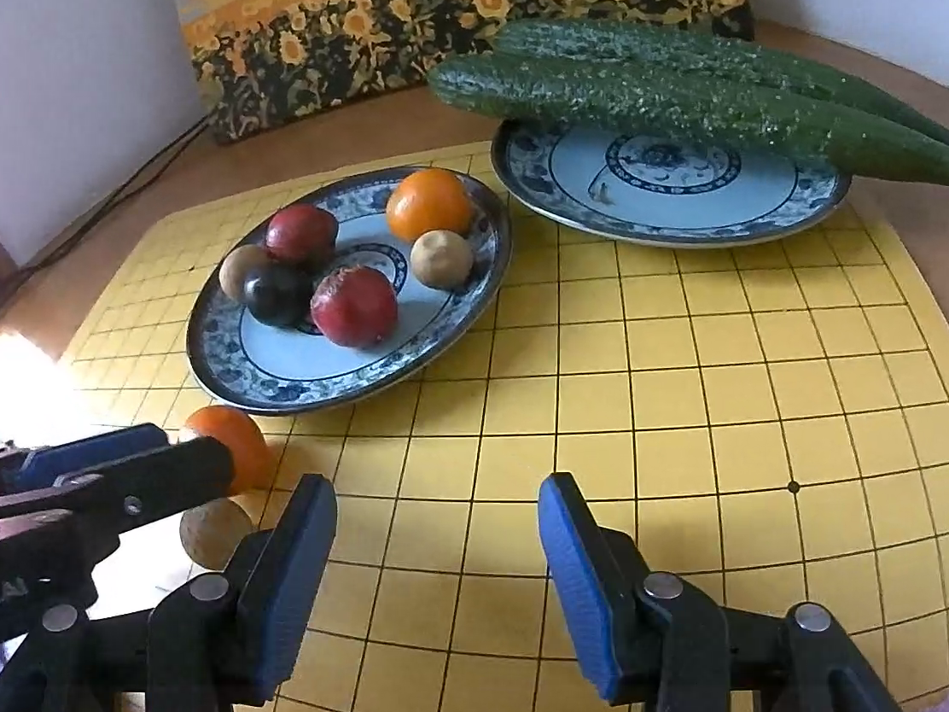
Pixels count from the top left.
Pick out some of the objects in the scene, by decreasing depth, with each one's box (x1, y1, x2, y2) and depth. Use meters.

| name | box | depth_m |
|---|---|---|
| brown round fruit | [218, 245, 271, 304] | 0.223 |
| red round fruit | [264, 204, 339, 266] | 0.223 |
| blue and white plate | [492, 121, 850, 248] | 0.215 |
| blue and white plate | [187, 166, 511, 415] | 0.210 |
| dark purple fruit | [242, 263, 314, 328] | 0.207 |
| orange fruit | [386, 168, 474, 244] | 0.206 |
| brown round fruit | [410, 230, 474, 290] | 0.192 |
| red round fruit | [311, 266, 399, 347] | 0.180 |

